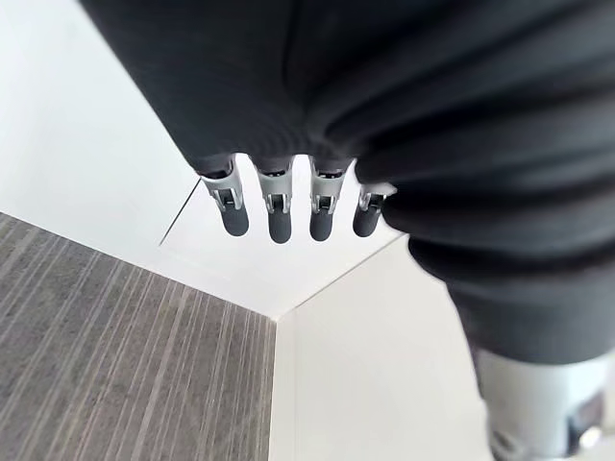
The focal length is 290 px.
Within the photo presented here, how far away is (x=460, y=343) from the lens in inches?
15.61

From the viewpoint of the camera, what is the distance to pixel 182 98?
0.229ft

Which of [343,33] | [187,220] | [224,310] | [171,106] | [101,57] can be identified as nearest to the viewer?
[343,33]

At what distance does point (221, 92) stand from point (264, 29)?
0.063ft

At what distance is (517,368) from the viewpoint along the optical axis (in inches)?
3.66

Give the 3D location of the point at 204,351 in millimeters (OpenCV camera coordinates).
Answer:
(-234, 242, 622)

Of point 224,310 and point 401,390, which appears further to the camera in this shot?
point 224,310

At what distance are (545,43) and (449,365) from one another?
434 mm

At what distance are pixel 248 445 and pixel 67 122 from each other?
642 millimetres

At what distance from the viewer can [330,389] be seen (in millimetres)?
551

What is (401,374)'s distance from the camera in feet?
1.469

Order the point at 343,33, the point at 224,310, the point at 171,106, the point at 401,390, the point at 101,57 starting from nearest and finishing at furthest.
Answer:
1. the point at 343,33
2. the point at 171,106
3. the point at 101,57
4. the point at 401,390
5. the point at 224,310

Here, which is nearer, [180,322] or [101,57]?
[101,57]

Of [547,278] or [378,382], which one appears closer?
[547,278]

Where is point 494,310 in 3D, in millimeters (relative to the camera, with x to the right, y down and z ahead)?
(50, 20, 80)

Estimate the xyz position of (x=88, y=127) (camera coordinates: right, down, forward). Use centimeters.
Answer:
(-32.5, -16.0, 42.2)

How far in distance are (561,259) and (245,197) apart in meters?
0.494

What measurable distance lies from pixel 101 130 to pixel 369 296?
51.8 centimetres

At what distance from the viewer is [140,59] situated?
0.197ft

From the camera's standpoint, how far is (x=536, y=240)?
64 mm

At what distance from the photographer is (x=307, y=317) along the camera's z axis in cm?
70.2

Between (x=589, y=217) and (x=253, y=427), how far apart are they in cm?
70.0

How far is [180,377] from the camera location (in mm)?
562
